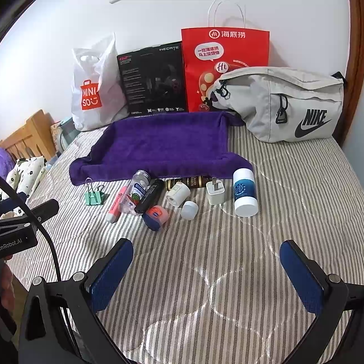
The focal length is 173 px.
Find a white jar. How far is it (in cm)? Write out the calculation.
Location: (178, 193)
Endpoints: (170, 204), (186, 185)
Size in pixels = sqrt((186 - 170)^2 + (204 - 185)^2) = 25 px
True size: about 4.0 cm
Distance = focal length * true size / size in pixels = 173 * 4.0 / 25 = 27.7 cm
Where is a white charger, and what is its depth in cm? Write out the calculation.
Location: (215, 191)
Endpoints: (215, 180), (216, 204)
Size in pixels = sqrt((216 - 215)^2 + (204 - 180)^2) = 24 px
True size: about 4.0 cm
Distance = focal length * true size / size in pixels = 173 * 4.0 / 24 = 28.8 cm
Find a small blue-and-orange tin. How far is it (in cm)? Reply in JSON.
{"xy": [155, 217], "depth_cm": 24.9}
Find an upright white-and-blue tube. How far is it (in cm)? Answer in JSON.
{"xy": [244, 193], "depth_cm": 25.3}
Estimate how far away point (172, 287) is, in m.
0.20
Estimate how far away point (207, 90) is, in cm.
42.5
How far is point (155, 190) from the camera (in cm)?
28.9
